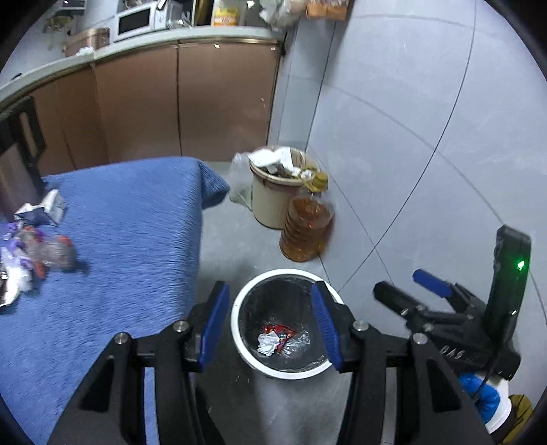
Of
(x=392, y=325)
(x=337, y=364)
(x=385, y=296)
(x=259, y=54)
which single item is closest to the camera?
(x=337, y=364)

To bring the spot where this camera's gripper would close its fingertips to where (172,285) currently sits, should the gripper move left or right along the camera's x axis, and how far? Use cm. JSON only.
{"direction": "left", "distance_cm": 10.5}

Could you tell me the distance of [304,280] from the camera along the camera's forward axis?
1.558 feet

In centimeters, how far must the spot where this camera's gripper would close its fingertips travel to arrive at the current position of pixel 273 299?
40.9

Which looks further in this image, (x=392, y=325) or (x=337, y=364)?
(x=392, y=325)

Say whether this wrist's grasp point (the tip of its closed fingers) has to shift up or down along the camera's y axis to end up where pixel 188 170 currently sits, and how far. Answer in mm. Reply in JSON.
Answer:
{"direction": "up", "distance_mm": 143}

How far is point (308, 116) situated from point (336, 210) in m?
0.425

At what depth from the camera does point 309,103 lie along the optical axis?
73.9 cm

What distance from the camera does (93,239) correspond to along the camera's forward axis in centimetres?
21.8

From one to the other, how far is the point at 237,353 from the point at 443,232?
0.616 meters

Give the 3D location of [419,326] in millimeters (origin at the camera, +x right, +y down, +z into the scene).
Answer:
(105, 68, 110)

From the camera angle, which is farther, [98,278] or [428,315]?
[98,278]

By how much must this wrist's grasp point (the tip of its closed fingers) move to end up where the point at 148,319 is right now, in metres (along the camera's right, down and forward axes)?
(-0.122, 0.054, 0.040)

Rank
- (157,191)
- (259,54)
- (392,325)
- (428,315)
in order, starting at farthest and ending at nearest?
(259,54), (392,325), (157,191), (428,315)

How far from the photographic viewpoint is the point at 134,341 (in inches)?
2.60

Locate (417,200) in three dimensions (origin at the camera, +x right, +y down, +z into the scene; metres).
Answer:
(0.304, -0.063, 0.356)

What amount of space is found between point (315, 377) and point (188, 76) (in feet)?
4.072

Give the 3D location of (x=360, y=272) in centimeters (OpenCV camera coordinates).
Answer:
(26.4, 12.4, 56.8)

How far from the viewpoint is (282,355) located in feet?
1.701

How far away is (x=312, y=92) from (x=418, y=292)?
78.2 cm

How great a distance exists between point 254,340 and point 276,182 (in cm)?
49.3

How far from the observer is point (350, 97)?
52.3 centimetres

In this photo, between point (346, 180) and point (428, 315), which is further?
point (346, 180)

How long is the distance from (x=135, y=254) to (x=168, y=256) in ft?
0.149

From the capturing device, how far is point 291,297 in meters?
0.509

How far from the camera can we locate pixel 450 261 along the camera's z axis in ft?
0.910

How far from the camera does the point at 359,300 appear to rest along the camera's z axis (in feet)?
1.872
